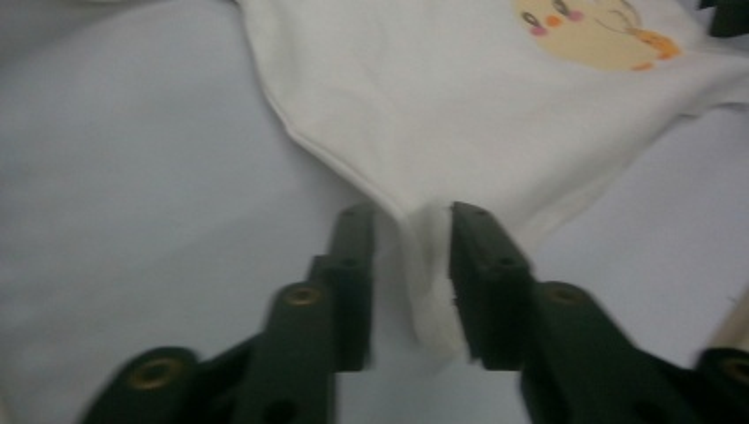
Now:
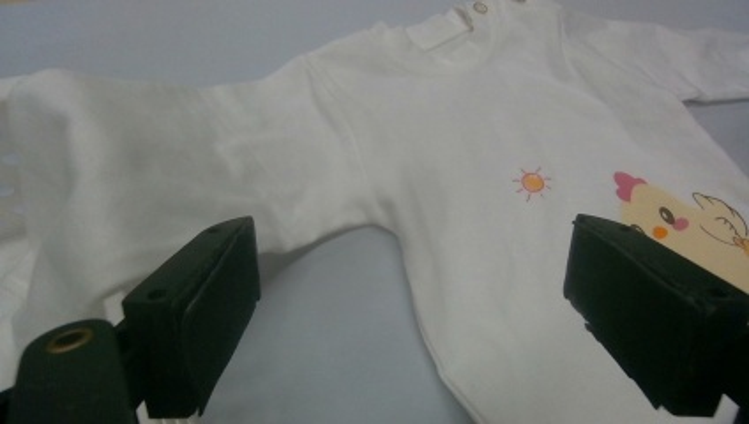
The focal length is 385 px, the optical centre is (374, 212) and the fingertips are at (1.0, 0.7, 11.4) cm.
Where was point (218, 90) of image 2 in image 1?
out of view
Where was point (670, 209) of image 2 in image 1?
[564, 2]
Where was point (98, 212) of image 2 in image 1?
out of view
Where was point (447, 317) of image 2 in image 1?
[300, 74]
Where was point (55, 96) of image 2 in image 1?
out of view
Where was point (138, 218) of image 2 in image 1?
out of view
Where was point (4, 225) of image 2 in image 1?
out of view
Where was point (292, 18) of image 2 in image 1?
out of view
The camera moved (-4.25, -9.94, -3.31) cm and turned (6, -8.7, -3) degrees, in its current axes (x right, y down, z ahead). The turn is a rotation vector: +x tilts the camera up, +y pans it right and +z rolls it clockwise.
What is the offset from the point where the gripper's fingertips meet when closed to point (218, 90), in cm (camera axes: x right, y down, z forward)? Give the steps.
In image 1: out of view, so can't triangulate
Depth ≈ 25.3 cm
Right of the camera = (x - centre x) × depth / focal length = (218 - 374) × 25.3 / 385 = -10.3 cm
Down from the camera = (y - centre y) × depth / focal length = (90 - 212) × 25.3 / 385 = -8.0 cm
Offset = (right, down, depth) - fingertips = (-10.3, -8.0, 25.3) - (1.0, 0.7, 11.4) = (-11.3, -8.7, 13.9) cm
Between the fingers? no
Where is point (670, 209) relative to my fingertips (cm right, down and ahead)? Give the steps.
In image 1: (564, 2)
Lens distortion: small
Corrected for the turn = (564, 2) rotated by (-6, 8.7, 3) degrees = (641, 47)
Parallax in y = 47 - 209 = -162 px
Pixels from centre = 47 - 212 = -165 px
Depth = (focal length × move down - pixels from centre × move ahead) / parallax = (385 × (-9.94) - (-165) × (-3.31)) / (-162) = (-3826.9 - 546.15) / (-162) = -4373.05 / (-162) = 27.0 cm
Right of the camera ≈ 21.0 cm
Down from the camera ≈ -0.2 cm
Offset = (right, down, depth) - fingertips = (21.0, -0.2, 27.0) - (1.0, 0.7, 11.4) = (20.0, -0.9, 15.6) cm
Between the fingers? no
